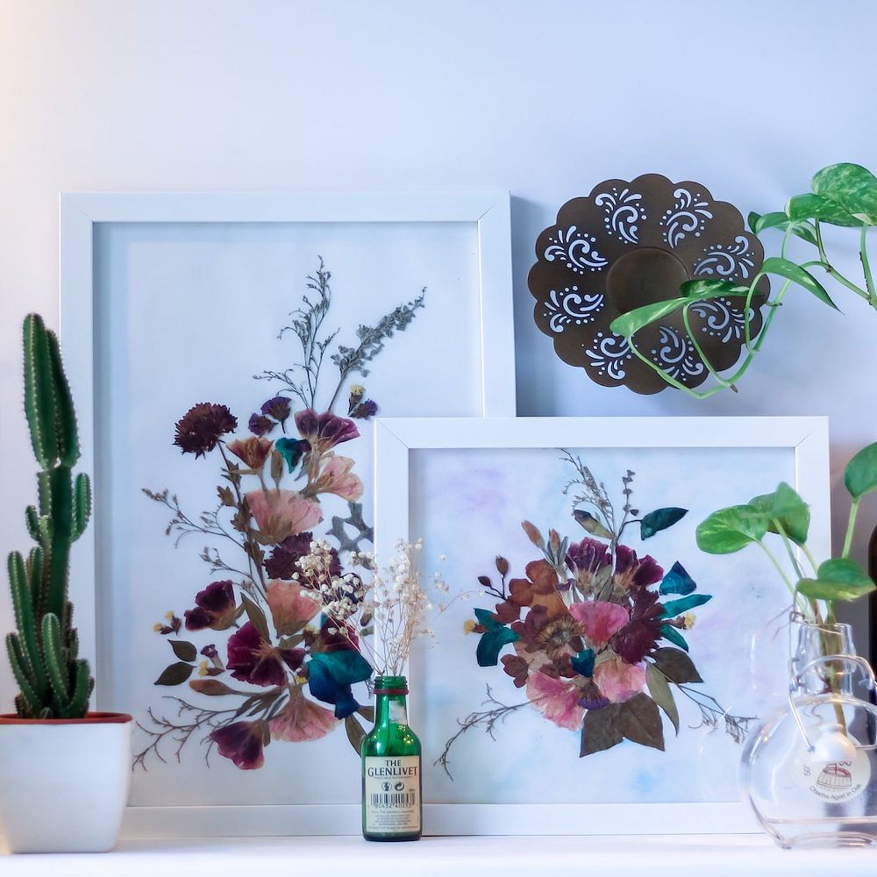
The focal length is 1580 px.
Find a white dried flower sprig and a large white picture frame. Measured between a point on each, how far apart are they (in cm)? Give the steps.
White dried flower sprig: at (376, 601), depth ≈ 101.9 cm
Large white picture frame: at (113, 345), depth ≈ 106.8 cm
Gap across the image ≈ 24.6 cm
Depth gap = 106.8 - 101.9 = 4.9 cm
Total distance = √(gap across the image² + depth gap²) = √(24.6² + 4.9²) = 25.1 cm
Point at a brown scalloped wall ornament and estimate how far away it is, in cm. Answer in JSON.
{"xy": [642, 272], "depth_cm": 107.7}
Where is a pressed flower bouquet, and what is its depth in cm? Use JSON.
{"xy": [270, 555], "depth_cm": 105.5}
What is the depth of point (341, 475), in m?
1.06
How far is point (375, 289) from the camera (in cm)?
107.9
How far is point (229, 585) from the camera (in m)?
1.05
